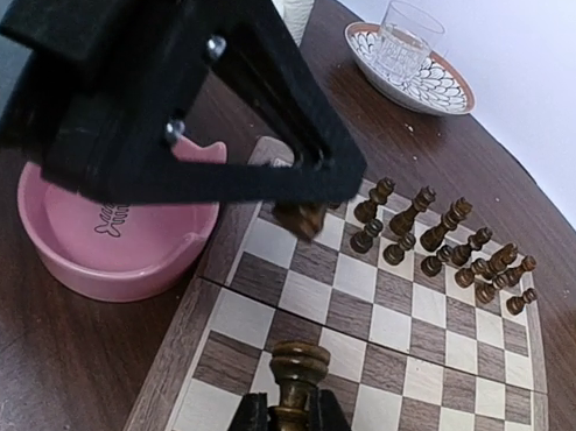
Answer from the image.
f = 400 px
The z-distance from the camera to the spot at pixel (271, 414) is 8.8 cm.
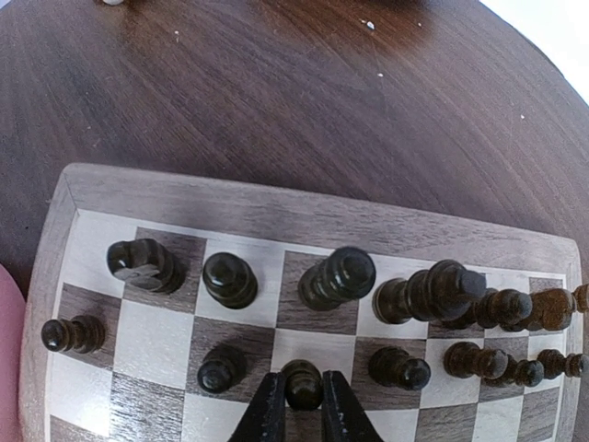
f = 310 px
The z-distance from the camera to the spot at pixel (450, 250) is 12.7 cm.
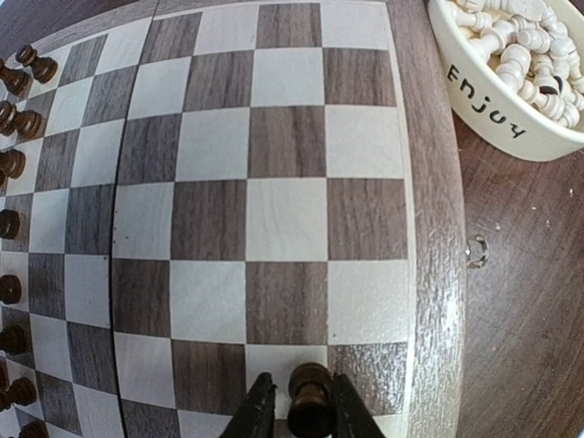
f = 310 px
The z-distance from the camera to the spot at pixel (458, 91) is 12.6 cm.
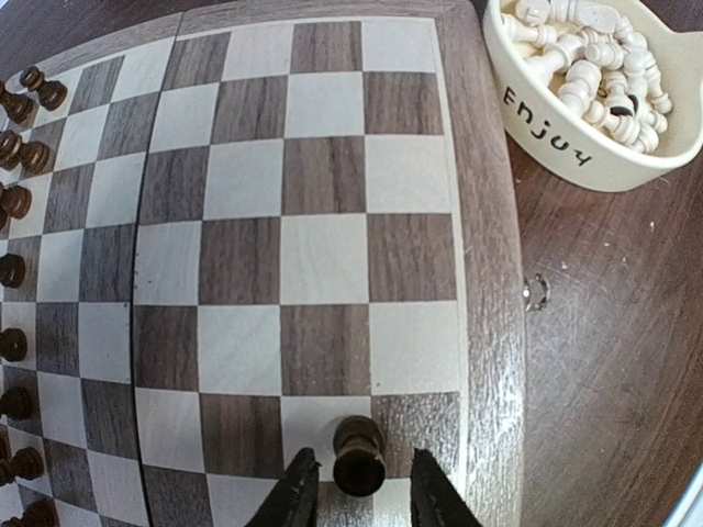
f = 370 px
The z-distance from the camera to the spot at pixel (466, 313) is 12.1 cm.
